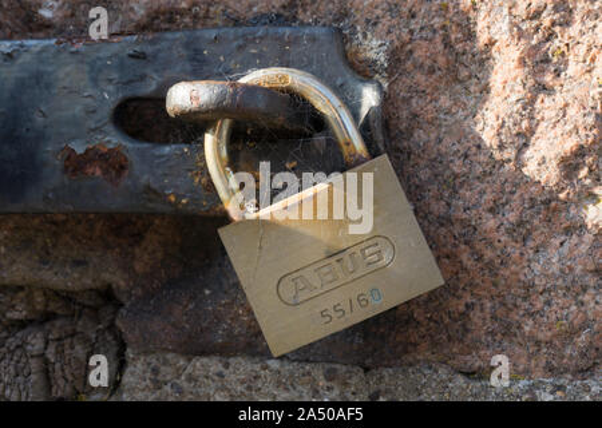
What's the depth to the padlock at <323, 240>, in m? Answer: 0.299
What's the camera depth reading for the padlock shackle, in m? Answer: 0.295
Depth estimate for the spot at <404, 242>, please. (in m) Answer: 0.296
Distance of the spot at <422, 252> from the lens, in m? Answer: 0.296
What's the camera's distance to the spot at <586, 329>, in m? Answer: 0.302
